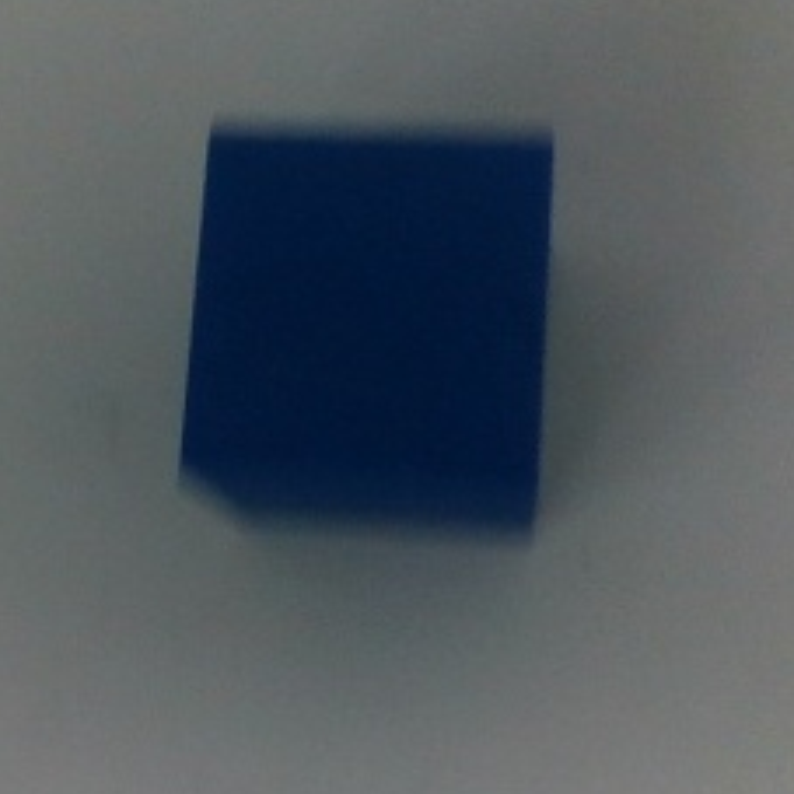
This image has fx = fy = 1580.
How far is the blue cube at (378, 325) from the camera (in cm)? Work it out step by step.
Actual span ≈ 4.9 cm
Endpoints: (193, 313), (545, 336)
Apparent span = √((545 - 193)² + (336 - 313)²) = 353 px
Distance = focal length × actual span / apparent span = 1580 × 4.9 / 353 = 21.9 cm
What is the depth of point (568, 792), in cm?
25.3
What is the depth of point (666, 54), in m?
0.27
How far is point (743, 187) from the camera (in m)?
0.27
